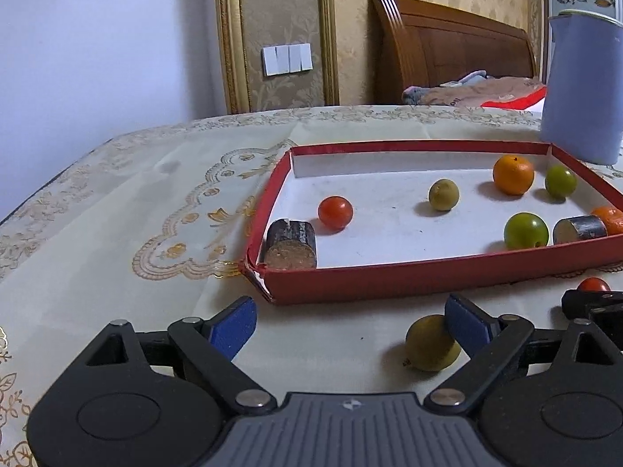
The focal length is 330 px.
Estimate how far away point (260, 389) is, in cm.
6.3
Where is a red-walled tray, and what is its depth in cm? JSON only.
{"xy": [377, 171], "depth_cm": 35.0}
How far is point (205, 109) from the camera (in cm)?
89.3
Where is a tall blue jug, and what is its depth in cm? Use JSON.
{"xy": [589, 107], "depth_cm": 37.4}
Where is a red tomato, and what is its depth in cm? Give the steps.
Pixel: (335, 211)
Edge pixels: (323, 200), (347, 224)
Span in the image = sqrt((347 - 323)**2 + (224 - 200)**2) = 34 px
True span ~ 2.7 cm
Depth = focal length * true span / span in the image = 330 * 2.7 / 34 = 26.2 cm
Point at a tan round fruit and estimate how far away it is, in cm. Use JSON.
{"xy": [431, 349], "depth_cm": 14.0}
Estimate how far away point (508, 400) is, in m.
0.055
